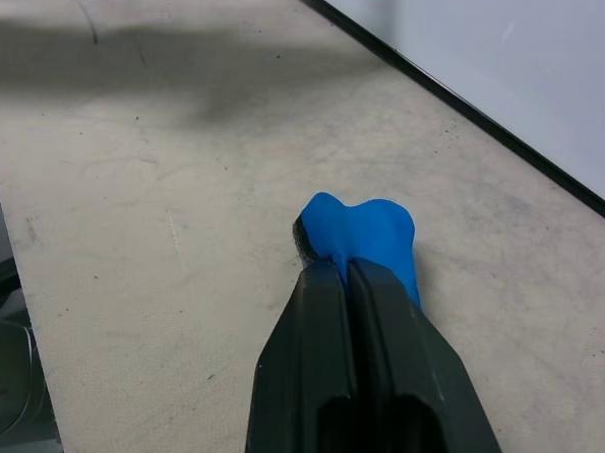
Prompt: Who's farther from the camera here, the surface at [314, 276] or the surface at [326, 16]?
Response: the surface at [326, 16]

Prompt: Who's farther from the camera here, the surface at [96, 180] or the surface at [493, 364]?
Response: the surface at [96, 180]

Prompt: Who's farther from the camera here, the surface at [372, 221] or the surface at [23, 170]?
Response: the surface at [23, 170]

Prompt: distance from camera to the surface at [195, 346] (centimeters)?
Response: 11.7 cm

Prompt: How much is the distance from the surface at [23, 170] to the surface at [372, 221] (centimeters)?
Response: 13.8 cm

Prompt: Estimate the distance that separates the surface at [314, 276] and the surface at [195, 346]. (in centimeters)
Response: 5.5 cm

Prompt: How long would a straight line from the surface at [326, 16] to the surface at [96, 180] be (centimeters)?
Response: 18.2 cm

